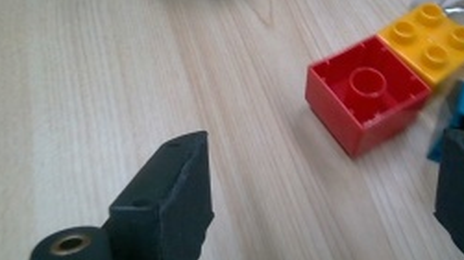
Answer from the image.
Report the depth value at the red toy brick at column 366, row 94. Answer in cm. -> Maybe 13.7 cm.
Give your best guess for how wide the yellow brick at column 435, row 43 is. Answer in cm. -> It measures about 3.0 cm.
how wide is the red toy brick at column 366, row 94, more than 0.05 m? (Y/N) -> N
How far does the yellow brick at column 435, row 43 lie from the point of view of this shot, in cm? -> That's 15.6 cm.
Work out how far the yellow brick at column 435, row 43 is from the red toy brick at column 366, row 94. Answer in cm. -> Around 4.2 cm.
